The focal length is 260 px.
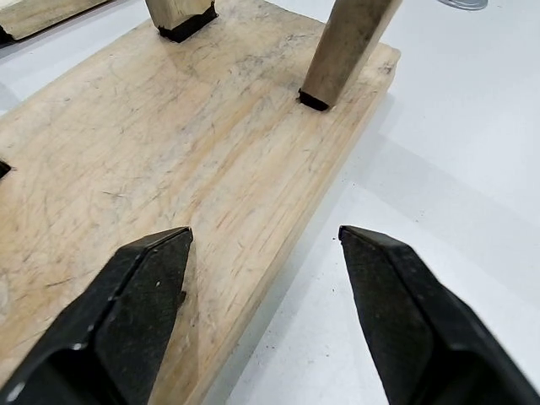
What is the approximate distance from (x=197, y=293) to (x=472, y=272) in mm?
125

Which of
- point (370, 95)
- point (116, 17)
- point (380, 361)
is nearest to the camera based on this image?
point (380, 361)

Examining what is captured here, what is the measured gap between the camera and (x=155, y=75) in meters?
0.14

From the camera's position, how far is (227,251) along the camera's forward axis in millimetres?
99

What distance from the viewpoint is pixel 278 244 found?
0.10 metres

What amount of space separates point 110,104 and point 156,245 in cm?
9.7

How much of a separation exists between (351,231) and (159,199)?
7.8 centimetres

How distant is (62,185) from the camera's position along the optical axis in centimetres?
10.9

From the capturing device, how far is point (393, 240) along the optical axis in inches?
2.95

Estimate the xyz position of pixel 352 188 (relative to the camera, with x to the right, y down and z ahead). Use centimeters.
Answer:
(4.6, -1.6, 14.0)

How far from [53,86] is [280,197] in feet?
0.45

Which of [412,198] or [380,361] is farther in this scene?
[412,198]

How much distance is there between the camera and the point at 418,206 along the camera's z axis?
13.6 centimetres

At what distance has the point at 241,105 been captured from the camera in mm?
131

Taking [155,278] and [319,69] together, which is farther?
[319,69]

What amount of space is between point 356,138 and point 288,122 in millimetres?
40

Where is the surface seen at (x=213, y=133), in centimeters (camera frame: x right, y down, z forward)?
(-2.6, -4.0, 12.3)

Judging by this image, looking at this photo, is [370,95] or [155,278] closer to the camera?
[155,278]

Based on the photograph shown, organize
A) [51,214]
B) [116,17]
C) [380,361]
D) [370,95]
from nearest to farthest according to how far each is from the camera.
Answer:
[380,361] < [51,214] < [370,95] < [116,17]

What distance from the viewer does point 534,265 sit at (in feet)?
0.40

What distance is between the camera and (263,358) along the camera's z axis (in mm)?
103

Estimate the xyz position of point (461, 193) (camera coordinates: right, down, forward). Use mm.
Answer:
(106, -13, 141)
